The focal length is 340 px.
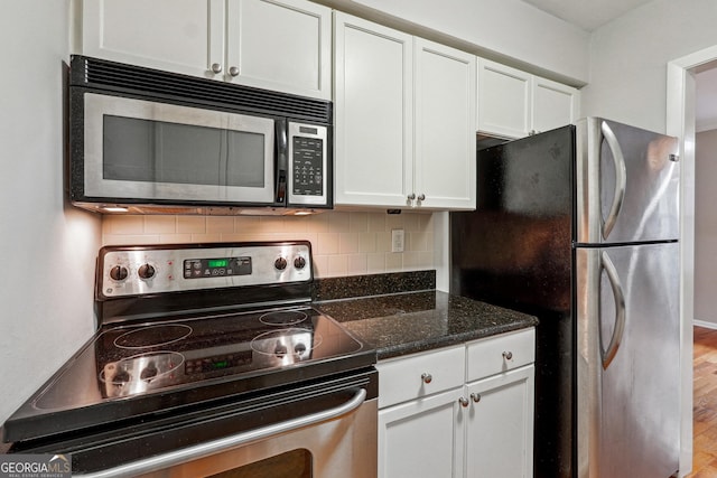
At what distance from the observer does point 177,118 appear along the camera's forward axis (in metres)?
1.06

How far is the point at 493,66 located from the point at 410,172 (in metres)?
0.77

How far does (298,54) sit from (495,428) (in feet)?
5.28

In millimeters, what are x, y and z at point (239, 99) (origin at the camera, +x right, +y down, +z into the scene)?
(-403, -472, 1148)

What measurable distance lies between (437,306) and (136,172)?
130 cm

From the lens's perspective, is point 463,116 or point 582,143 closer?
point 582,143

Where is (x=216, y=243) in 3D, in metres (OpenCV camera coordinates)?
(-0.59, 0.02, 1.42)

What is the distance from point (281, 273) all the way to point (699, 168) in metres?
5.63

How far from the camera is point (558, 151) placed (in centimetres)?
142

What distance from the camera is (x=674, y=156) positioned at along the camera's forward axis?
163cm

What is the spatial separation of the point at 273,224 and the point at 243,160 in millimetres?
439

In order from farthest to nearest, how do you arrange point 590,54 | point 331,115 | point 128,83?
point 590,54 > point 331,115 > point 128,83

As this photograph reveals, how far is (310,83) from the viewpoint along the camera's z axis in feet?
4.21

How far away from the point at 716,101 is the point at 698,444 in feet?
11.2

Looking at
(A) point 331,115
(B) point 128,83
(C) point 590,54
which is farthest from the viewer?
(C) point 590,54

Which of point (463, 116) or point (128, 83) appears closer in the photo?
point (128, 83)

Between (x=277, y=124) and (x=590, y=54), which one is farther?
(x=590, y=54)

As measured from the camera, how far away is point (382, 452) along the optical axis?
3.55ft

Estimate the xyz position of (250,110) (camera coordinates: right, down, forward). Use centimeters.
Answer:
(-37, -44, 116)

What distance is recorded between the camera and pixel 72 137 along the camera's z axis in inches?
36.9

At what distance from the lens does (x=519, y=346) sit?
4.53ft

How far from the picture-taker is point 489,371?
4.26 feet

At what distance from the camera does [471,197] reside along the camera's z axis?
5.45ft
